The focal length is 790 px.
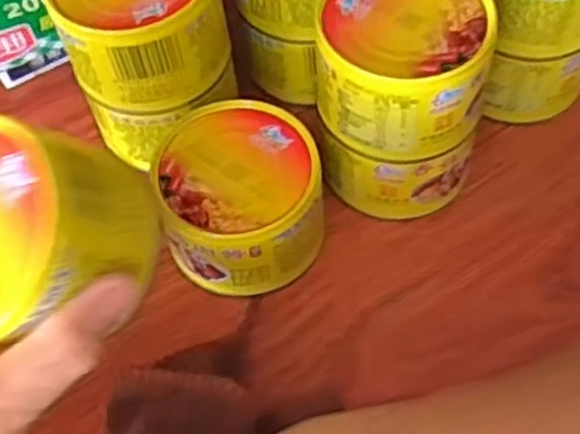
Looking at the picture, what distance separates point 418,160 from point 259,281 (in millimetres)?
86

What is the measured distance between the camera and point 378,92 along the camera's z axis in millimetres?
303

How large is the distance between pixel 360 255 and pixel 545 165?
107 millimetres

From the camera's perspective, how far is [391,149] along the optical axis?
32.8 centimetres

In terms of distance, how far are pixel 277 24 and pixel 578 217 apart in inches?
6.62

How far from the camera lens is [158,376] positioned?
28.3cm

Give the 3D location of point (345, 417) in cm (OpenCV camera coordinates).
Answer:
(1.8, 6.5, 25.7)

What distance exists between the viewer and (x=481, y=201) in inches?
14.88

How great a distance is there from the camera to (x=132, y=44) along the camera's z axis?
323 mm

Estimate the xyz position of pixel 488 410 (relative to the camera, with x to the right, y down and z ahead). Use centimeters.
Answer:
(6.7, 6.5, 26.5)

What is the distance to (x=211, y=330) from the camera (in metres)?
0.35

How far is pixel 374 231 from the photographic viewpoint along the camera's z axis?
373 millimetres

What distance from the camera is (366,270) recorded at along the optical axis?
36.2 cm

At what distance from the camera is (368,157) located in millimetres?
340

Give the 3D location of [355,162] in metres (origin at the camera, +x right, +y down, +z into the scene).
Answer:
(0.029, -0.024, 0.350)
